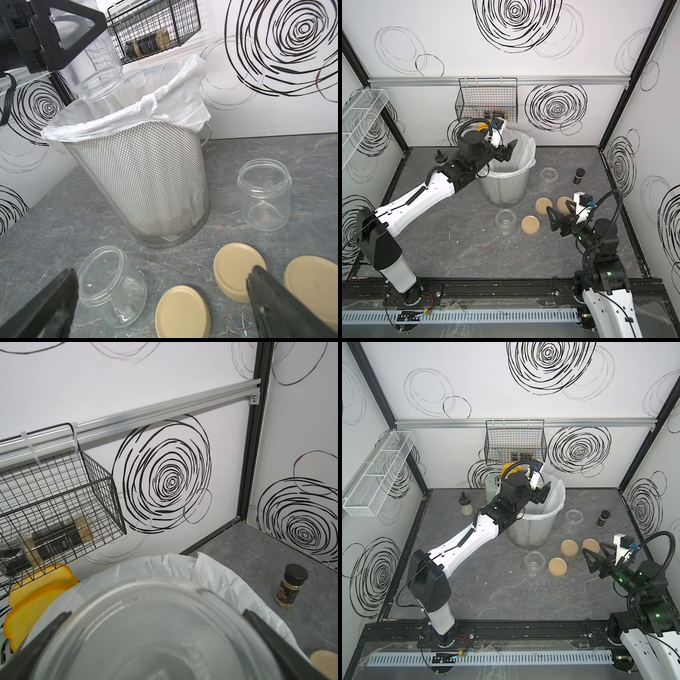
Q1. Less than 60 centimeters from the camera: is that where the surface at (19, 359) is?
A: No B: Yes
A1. B: Yes

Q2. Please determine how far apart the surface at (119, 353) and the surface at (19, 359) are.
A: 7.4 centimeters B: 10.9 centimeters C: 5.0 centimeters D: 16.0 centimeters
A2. D: 16.0 centimeters

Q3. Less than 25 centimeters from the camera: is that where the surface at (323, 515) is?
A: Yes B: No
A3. B: No

